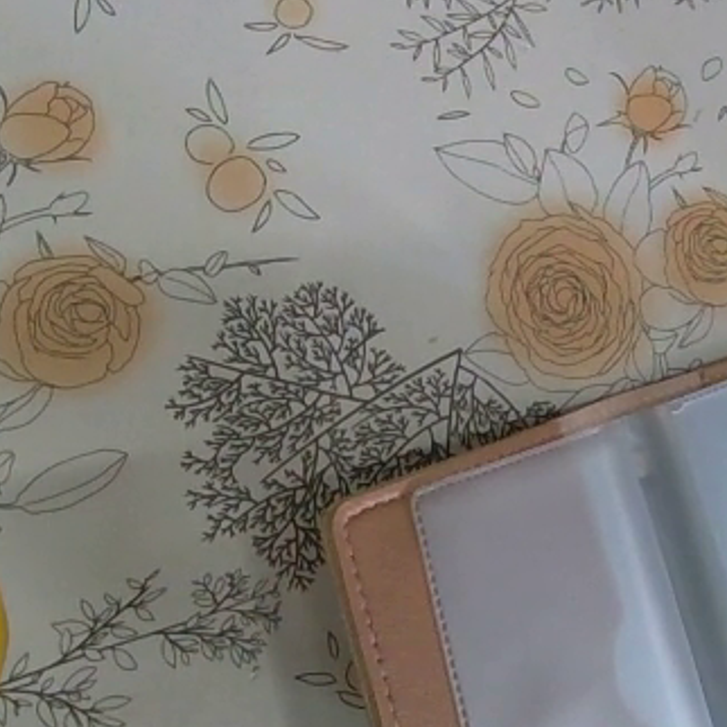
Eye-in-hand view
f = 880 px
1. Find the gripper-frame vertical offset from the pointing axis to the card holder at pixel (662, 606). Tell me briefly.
Estimate: 2.9 in down.
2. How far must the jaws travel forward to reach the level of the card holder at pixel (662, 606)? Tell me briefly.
Close to 2.7 in.
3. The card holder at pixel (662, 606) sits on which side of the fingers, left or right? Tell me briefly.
Right, no doubt.
